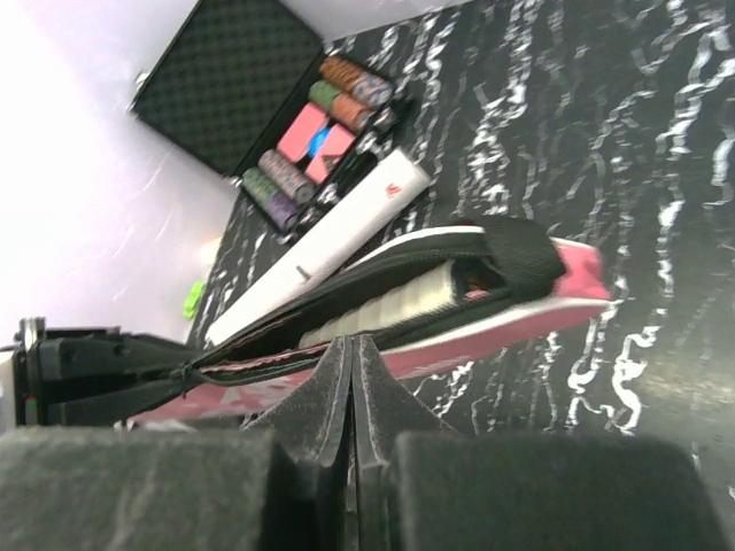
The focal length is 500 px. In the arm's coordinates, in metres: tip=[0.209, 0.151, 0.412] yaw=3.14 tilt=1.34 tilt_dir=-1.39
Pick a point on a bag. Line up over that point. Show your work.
Bag: at (544, 297)
Spot straight below the gripper: (625, 449)
Error right in the image ≈ 0.045 m (measured parallel to the ground, though from here the point appears left of the landing spot)
Error up in the image ≈ 0.021 m
Image right, in the arm's axes = (cos(yaw), sin(yaw)) = (cos(3.14), sin(3.14)) = (-1.000, 0.002)
Image up, in the arm's axes = (-sin(yaw), cos(yaw)) = (-0.002, -1.000)
Move = error right · image right + error up · image up = 0.045 · (-1.000, 0.002) + 0.021 · (-0.002, -1.000) = (-0.045, -0.021) m
New position = tip + move = (0.209, 0.151) + (-0.045, -0.021) = (0.164, 0.130) m
Distance to move = √((-0.045)² + (-0.021)²) = 0.050 m
Already lined up (within 0.02 m)? 0.050 ≥ 0.02, so no
